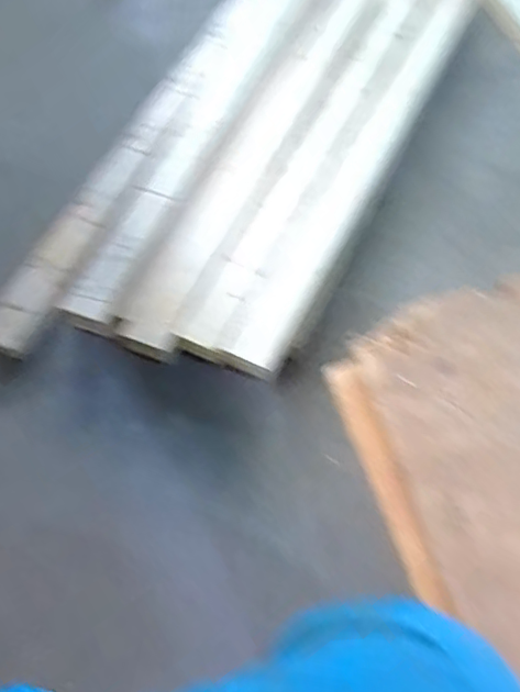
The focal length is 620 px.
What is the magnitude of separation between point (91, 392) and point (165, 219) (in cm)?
31.6

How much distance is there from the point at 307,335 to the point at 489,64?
2.488 ft

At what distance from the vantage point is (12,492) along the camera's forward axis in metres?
0.857

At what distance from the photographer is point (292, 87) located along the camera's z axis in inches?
46.50

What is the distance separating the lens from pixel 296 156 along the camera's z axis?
3.617 ft

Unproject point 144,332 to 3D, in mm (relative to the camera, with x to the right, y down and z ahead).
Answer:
(-168, -20, 899)

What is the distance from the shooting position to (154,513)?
2.866 feet

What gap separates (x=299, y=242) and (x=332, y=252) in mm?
56

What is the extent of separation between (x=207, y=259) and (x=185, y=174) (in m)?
0.239

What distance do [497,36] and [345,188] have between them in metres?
0.587

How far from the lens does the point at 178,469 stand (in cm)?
90.0

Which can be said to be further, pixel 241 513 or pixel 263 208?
pixel 263 208

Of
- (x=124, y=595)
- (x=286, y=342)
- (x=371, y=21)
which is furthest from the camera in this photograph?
(x=371, y=21)

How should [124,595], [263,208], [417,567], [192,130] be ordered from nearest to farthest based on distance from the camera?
[417,567] → [124,595] → [263,208] → [192,130]

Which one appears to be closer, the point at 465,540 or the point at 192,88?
the point at 465,540

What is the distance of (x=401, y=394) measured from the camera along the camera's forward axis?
0.745 metres

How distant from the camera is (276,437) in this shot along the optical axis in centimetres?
92.3

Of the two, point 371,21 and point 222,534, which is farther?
point 371,21

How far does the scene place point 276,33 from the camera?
1.329 m

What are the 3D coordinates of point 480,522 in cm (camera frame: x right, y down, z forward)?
(23.5, 18.8, 67.2)

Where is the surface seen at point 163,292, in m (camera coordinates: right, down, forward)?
(-0.146, -0.080, 0.933)

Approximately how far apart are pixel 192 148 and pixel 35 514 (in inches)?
27.53

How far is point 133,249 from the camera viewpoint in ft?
3.268
